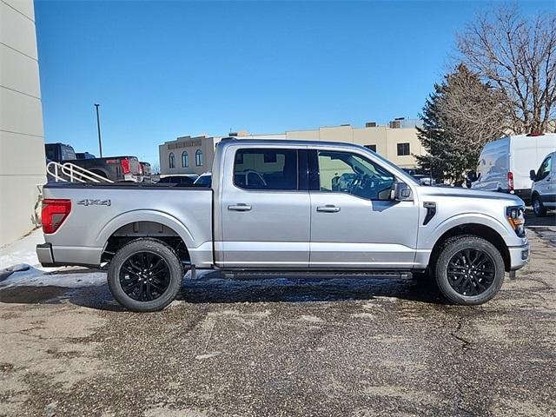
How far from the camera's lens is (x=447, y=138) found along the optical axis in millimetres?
32750

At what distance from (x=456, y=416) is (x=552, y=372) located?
1.18 m

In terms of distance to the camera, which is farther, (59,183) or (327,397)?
(59,183)

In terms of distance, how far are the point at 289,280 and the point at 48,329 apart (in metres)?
3.27

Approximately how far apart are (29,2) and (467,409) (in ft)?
39.2

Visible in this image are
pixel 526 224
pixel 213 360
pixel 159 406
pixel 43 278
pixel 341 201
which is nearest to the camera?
pixel 159 406

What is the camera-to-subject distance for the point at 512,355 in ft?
12.8

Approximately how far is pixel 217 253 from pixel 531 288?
13.7ft

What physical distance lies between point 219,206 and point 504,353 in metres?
3.18

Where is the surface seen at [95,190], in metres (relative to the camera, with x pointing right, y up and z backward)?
(-2.06, 0.20, -5.14)

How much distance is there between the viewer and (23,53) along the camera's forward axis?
10352mm

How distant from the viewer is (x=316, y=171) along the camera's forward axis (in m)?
5.31

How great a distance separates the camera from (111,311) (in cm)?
536

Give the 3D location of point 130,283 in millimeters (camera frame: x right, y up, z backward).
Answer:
(-1703, -869, -5250)

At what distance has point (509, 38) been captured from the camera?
79.2 ft

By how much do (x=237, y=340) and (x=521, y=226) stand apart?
356 centimetres

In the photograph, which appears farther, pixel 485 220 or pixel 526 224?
pixel 526 224

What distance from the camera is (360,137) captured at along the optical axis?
5012 cm

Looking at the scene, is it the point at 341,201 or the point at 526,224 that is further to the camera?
the point at 526,224

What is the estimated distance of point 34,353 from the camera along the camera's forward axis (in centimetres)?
416

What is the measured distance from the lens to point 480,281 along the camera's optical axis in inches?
208

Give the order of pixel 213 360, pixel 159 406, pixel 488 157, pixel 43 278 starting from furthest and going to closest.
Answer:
1. pixel 488 157
2. pixel 43 278
3. pixel 213 360
4. pixel 159 406

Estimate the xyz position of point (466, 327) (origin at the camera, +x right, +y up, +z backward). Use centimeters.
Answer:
(191, -121, -461)
